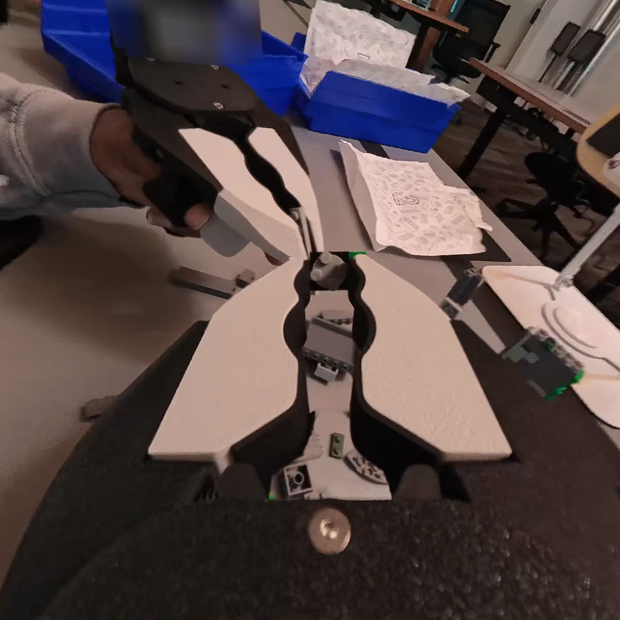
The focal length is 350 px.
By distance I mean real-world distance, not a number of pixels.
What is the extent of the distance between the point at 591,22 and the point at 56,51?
5.61m

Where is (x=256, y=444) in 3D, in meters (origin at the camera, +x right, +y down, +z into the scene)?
(-0.010, 0.025, 0.069)

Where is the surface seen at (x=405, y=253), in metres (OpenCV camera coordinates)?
(0.124, -0.074, 0.434)

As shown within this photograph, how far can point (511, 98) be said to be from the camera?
1814 millimetres

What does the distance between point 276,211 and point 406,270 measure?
270 mm

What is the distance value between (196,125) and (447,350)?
0.18 metres

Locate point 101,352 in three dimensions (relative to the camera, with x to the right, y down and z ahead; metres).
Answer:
(-0.140, 0.027, 0.251)

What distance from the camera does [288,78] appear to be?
1.778 ft

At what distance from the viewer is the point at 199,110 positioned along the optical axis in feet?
0.60

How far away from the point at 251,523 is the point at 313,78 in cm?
77.6

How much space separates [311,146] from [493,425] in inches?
22.65

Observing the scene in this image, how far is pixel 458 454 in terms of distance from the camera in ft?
0.21

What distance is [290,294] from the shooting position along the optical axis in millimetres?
106

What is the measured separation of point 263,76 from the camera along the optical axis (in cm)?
49.5

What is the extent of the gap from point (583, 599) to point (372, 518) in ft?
0.09

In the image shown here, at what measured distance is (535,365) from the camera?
10.97 inches

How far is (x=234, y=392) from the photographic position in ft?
0.25

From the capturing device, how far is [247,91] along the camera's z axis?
21.4 cm
